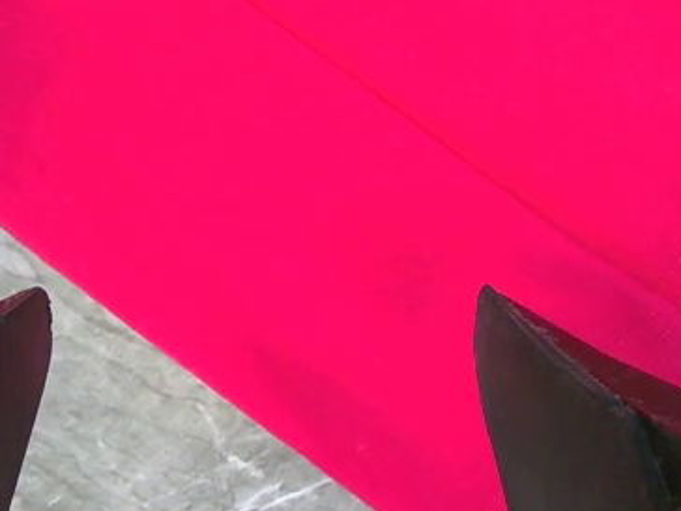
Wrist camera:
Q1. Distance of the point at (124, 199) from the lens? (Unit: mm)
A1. 234 mm

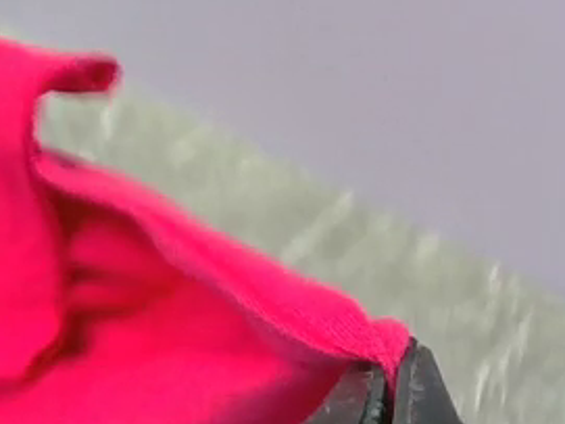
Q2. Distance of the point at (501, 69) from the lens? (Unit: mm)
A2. 649 mm

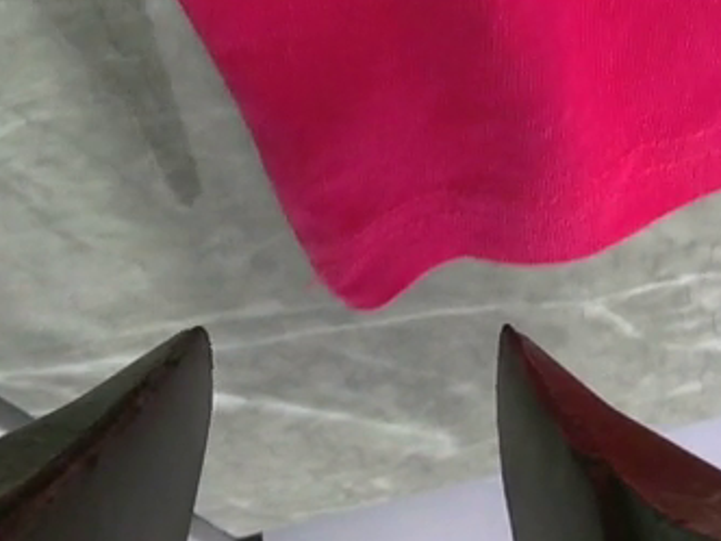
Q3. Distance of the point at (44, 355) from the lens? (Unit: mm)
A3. 179 mm

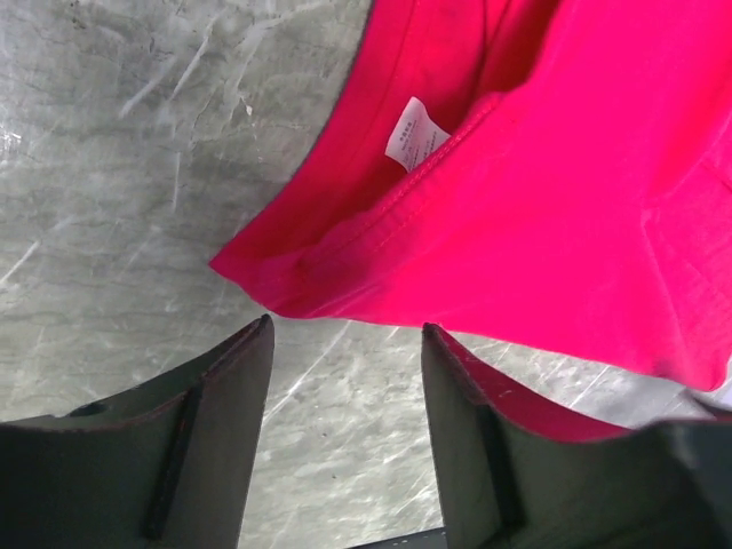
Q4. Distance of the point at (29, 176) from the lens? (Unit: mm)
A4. 131 mm

